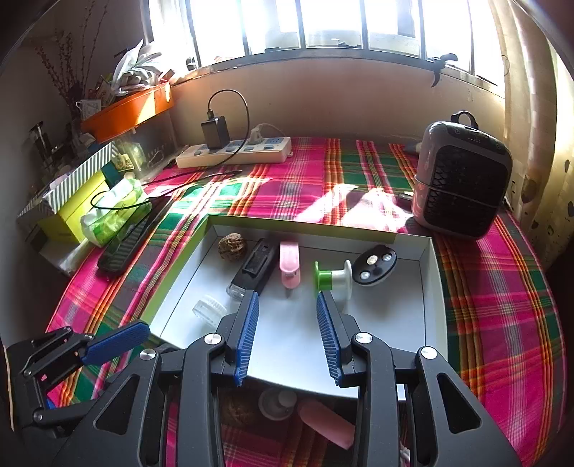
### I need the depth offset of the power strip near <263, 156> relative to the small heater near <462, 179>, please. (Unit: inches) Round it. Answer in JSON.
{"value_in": 9}

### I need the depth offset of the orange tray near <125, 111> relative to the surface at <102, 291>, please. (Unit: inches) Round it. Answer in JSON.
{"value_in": 4}

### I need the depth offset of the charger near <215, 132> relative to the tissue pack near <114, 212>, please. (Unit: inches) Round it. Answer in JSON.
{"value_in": 4}

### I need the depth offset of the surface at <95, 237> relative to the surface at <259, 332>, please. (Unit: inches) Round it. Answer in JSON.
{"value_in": 3}

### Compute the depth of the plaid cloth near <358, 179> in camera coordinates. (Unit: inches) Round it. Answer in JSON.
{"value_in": 13}

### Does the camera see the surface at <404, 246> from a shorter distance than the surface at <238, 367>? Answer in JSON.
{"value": false}

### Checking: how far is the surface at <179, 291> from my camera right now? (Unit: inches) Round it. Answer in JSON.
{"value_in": 8}

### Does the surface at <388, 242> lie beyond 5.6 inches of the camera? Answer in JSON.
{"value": true}

